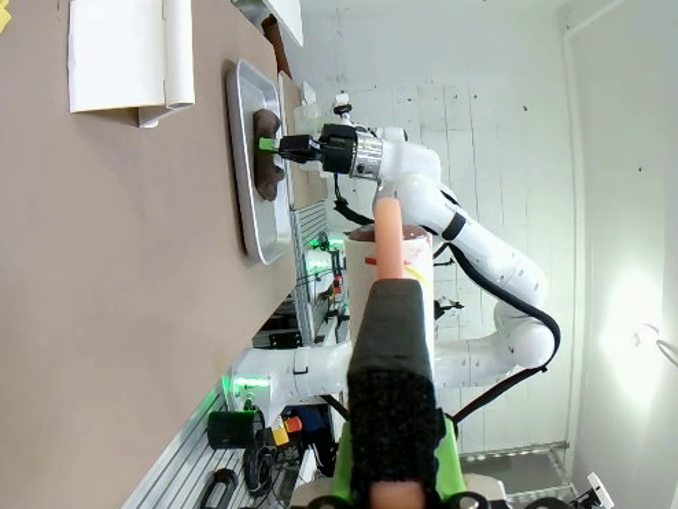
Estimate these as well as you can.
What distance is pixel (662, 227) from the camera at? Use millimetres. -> 2395 millimetres
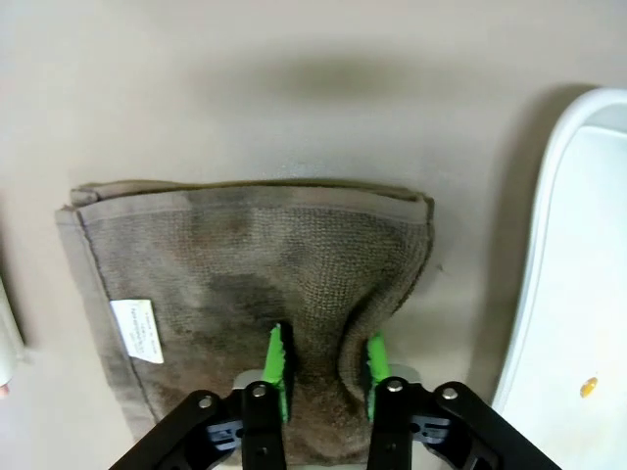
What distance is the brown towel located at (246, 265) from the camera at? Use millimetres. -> 132 millimetres
